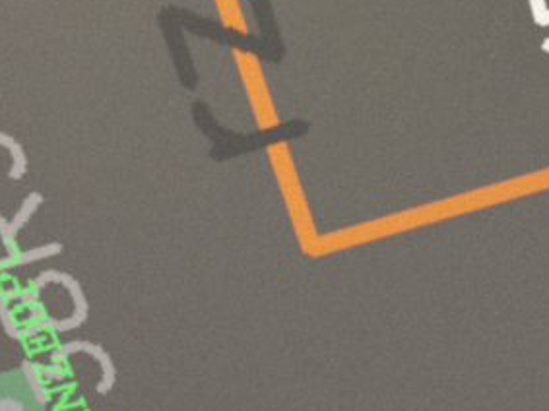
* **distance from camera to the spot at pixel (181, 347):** 18.4 cm
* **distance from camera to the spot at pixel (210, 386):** 18.6 cm
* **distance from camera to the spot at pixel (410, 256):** 17.4 cm
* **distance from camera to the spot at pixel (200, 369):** 18.5 cm
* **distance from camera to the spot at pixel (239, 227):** 17.5 cm
